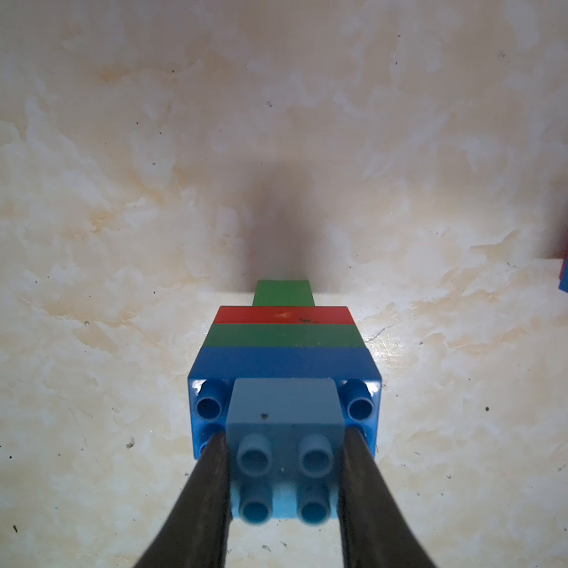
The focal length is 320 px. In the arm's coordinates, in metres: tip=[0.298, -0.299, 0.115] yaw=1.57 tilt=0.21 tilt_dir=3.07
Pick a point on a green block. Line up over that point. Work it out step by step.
Green block: pixel (285, 339)
Spot straight below the gripper: (277, 455)
Offset right in the picture ~ 0.004 m
Offset up in the picture ~ 0.019 m
Picture right, in the arm's axes = (cos(yaw), sin(yaw)) = (cos(1.57), sin(1.57)) = (0.001, 1.000)
Picture up, in the arm's axes = (-sin(yaw), cos(yaw)) = (-1.000, 0.001)
Move = offset right * picture right + offset up * picture up = 0.004 * (0.001, 1.000) + 0.019 * (-1.000, 0.001) = (-0.019, 0.004) m
Target = tip + move = (0.298, -0.299) + (-0.019, 0.004) = (0.279, -0.295) m
Length of the move = sqrt((-0.019)**2 + 0.004**2) = 0.019 m
Lined up to begin with (within 0.02 m)? 0.019 < 0.02, so yes
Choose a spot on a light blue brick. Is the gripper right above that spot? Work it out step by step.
Light blue brick: pixel (285, 412)
Spot straight below the gripper: (277, 455)
Offset right in the picture ~ 0.002 m
Offset up in the picture ~ 0.018 m
Picture right, in the arm's axes = (cos(yaw), sin(yaw)) = (cos(1.57), sin(1.57)) = (0.001, 1.000)
Picture up, in the arm's axes = (-sin(yaw), cos(yaw)) = (-1.000, 0.001)
Move = offset right * picture right + offset up * picture up = 0.002 * (0.001, 1.000) + 0.018 * (-1.000, 0.001) = (-0.018, 0.002) m
Target = tip + move = (0.298, -0.299) + (-0.018, 0.002) = (0.280, -0.297) m
Length of the move = sqrt((-0.018)**2 + 0.002**2) = 0.018 m
Lined up (within 0.02 m)? 0.018 < 0.02, so yes
